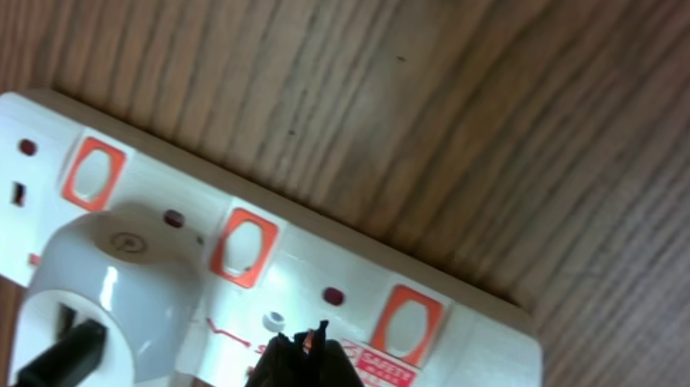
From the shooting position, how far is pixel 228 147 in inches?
6.12

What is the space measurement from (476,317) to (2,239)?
160 millimetres

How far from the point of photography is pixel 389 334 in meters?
0.14

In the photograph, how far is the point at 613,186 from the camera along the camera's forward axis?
140 millimetres

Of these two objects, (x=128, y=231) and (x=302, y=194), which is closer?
(x=128, y=231)

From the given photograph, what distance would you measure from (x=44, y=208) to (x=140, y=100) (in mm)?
48

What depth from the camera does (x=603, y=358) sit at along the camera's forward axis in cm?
15.5

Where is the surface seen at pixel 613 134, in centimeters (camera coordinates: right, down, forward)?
(7.7, -1.7, 13.6)

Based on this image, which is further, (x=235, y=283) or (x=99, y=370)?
(x=235, y=283)

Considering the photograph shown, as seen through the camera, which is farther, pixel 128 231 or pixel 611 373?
pixel 611 373

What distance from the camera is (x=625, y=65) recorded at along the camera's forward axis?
0.13m

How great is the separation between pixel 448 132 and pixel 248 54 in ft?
0.22

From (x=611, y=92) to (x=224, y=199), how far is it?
0.12 m

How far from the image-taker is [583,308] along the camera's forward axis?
15.2 centimetres

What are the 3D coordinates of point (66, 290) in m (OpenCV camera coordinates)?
(-0.070, 0.024, 0.109)

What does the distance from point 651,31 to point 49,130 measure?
179 mm

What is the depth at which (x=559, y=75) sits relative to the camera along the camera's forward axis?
0.13 metres

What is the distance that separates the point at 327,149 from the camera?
0.15 metres

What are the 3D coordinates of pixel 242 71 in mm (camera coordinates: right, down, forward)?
(-34, -40, 148)

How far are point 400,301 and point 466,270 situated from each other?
0.03 meters

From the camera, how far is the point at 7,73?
6.37 inches
